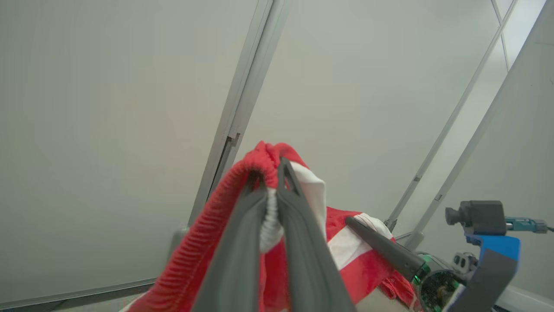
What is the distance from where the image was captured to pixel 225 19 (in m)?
0.363

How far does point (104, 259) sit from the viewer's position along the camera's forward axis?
458mm

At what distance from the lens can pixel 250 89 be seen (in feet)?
1.473

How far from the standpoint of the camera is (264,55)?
423 mm
